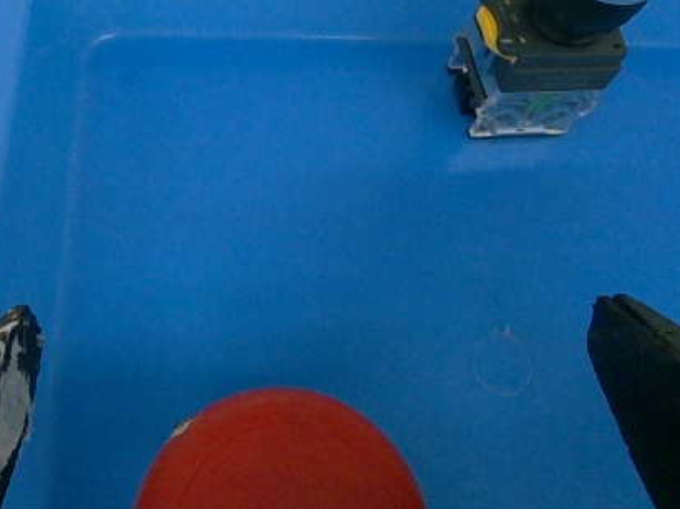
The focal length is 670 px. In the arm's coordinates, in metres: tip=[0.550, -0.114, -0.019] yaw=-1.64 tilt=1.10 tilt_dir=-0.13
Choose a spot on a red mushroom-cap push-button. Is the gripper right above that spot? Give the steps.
Red mushroom-cap push-button: pixel (279, 476)
Spot straight below the gripper: (274, 414)
Gap right in the image: about -0.008 m
Gap up in the image: about -0.024 m
Image right, in the arm's axes = (cos(yaw), sin(yaw)) = (cos(-1.64), sin(-1.64)) = (-0.069, -0.998)
Image up, in the arm's axes = (-sin(yaw), cos(yaw)) = (0.998, -0.069)
Move = gap right * image right + gap up * image up = -0.008 * (-0.069, -0.998) + (-0.024) * (0.998, -0.069) = (-0.023, 0.010) m
Target = tip + move = (0.550, -0.114) + (-0.023, 0.010) = (0.527, -0.104) m
Length of the move = sqrt((-0.023)^2 + 0.010^2) = 0.025 m
Lined up (within 0.02 m)? 0.025 >= 0.02, so no
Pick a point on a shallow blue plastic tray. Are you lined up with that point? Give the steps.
Shallow blue plastic tray: pixel (218, 176)
Spot straight below the gripper: (274, 414)
Gap right in the image: about -0.014 m
Gap up in the image: about 0.063 m
Image right, in the arm's axes = (cos(yaw), sin(yaw)) = (cos(-1.64), sin(-1.64)) = (-0.069, -0.998)
Image up, in the arm's axes = (-sin(yaw), cos(yaw)) = (0.998, -0.069)
Move = gap right * image right + gap up * image up = -0.014 * (-0.069, -0.998) + 0.063 * (0.998, -0.069) = (0.064, 0.010) m
Target = tip + move = (0.550, -0.114) + (0.064, 0.010) = (0.614, -0.104) m
Length of the move = sqrt(0.064^2 + 0.010^2) = 0.065 m
Lined up (within 0.02 m)? 0.065 >= 0.02, so no
